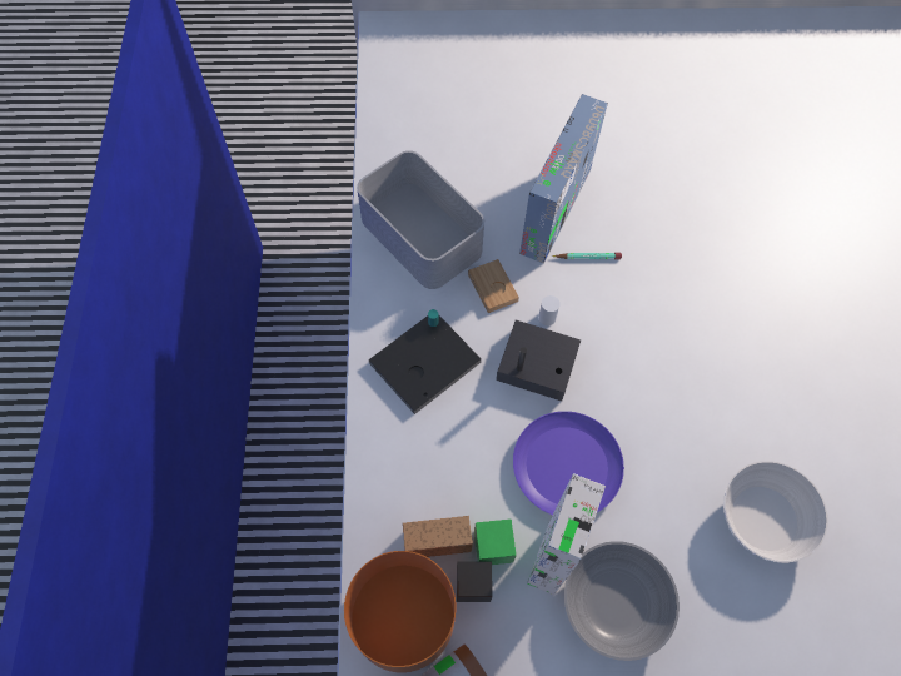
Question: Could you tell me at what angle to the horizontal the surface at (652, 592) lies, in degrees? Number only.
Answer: 37

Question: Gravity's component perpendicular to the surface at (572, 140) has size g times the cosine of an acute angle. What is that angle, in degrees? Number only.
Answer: 0

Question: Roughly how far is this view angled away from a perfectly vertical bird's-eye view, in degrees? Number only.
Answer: 26

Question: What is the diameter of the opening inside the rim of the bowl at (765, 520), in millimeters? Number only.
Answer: 118

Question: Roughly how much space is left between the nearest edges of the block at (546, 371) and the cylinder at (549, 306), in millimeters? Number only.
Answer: 20

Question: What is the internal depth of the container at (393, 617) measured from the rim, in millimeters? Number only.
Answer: 76

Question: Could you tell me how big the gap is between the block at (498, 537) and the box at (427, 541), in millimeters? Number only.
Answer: 6

